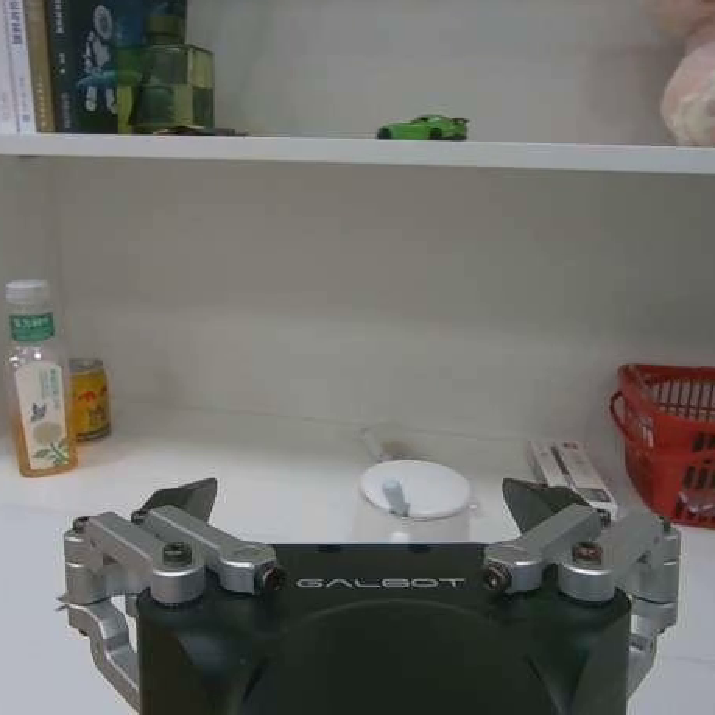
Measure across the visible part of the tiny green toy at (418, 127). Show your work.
True span ≈ 7.5 cm
Edges: (384, 127), (468, 128)
Span in pixels = √((468 − 384)² + (128 − 127)²) = 84 px
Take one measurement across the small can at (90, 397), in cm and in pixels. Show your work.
True span ≈ 9.5 cm
Edges: (87, 359), (94, 438)
Span in pixels = √((94 − 87)² + (438 − 359)²) = 79 px
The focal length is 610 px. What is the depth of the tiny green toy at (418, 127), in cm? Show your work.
Distance from the camera = focal length × true span / span in pixels = 610 × 7.5 / 84 = 54.5 cm
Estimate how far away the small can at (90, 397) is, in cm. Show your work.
Distance from the camera = focal length × true span / span in pixels = 610 × 9.5 / 79 = 73.4 cm
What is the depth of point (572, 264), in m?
0.698
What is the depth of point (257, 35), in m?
0.695
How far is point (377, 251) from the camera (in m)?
0.738
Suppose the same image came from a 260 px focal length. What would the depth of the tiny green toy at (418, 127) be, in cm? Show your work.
Distance from the camera = focal length × true span / span in pixels = 260 × 7.5 / 84 = 23.2 cm
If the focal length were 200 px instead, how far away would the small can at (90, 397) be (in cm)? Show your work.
Distance from the camera = focal length × true span / span in pixels = 200 × 9.5 / 79 = 24.1 cm
